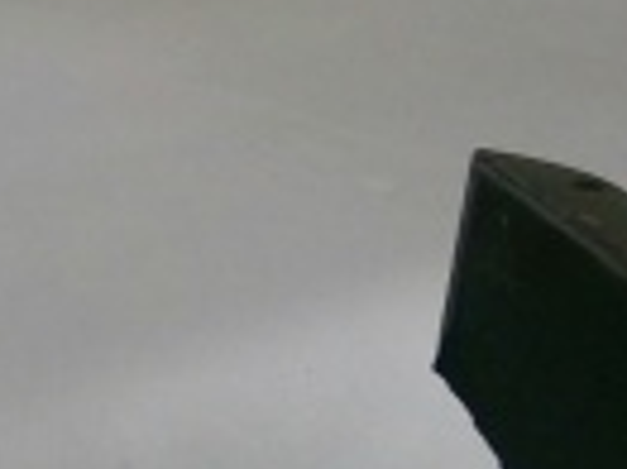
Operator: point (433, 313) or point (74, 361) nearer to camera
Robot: Point (74, 361)
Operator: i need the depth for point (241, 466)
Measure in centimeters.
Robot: 14.7 centimetres
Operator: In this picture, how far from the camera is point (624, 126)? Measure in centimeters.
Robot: 24.2 centimetres
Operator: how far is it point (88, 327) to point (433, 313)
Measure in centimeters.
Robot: 5.9 centimetres
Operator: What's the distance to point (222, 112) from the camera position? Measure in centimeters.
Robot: 20.5 centimetres
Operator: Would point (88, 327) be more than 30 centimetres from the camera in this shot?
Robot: No
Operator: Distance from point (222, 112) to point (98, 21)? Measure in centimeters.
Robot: 3.5 centimetres
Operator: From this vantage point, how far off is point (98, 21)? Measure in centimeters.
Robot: 21.4 centimetres
